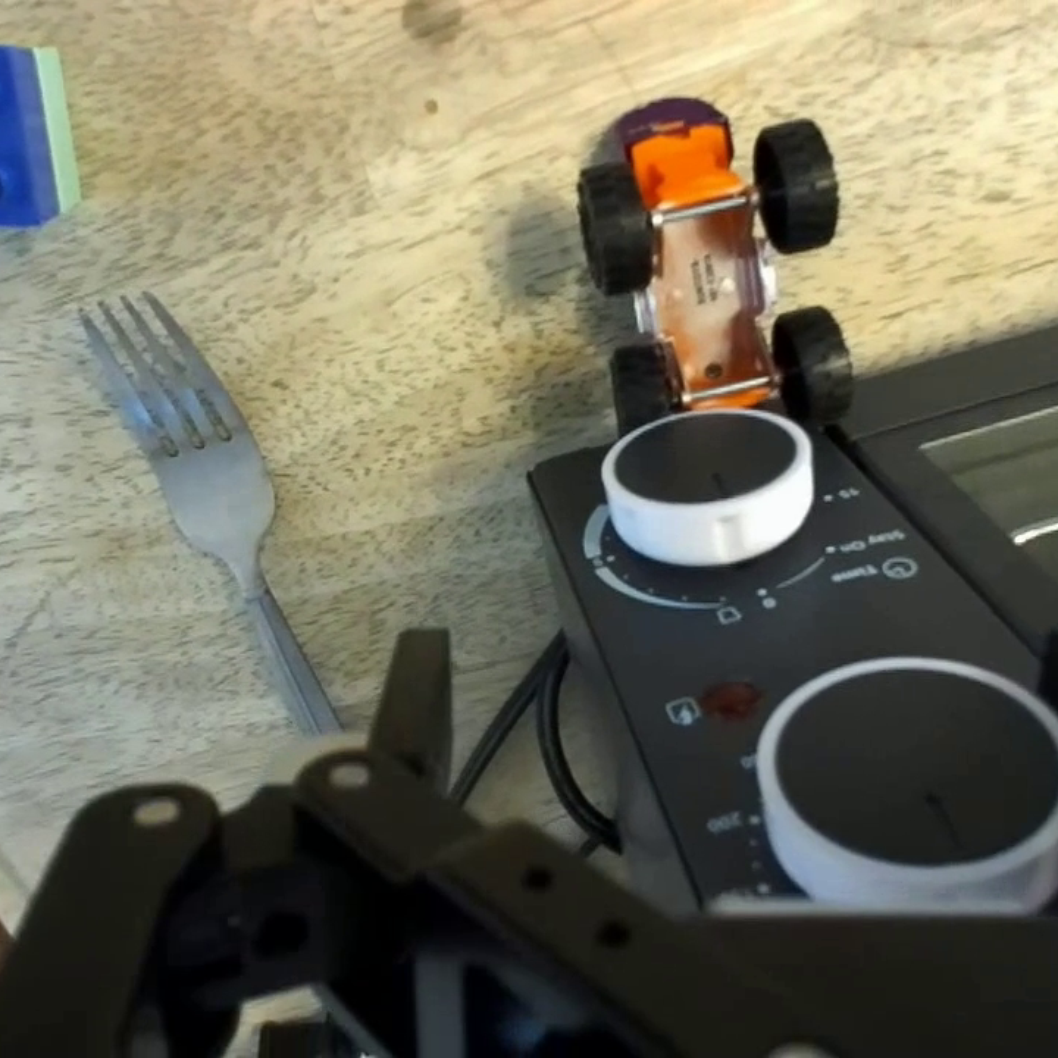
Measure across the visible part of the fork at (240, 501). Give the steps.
Physical size ≈ 2.7 cm
Edges: (183, 534), (272, 484)
Size in pixels = √((272 - 183)² + (534 - 484)²) = 102 px
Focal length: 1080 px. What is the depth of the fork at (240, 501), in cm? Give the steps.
Depth = focal length × physical size / size in pixels = 1080 × 2.7 / 102 = 28.6 cm
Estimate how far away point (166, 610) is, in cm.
29.1
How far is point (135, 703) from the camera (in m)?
0.30
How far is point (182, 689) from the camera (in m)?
0.30
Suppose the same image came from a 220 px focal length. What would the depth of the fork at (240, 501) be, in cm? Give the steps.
Depth = focal length × physical size / size in pixels = 220 × 2.7 / 102 = 5.8 cm
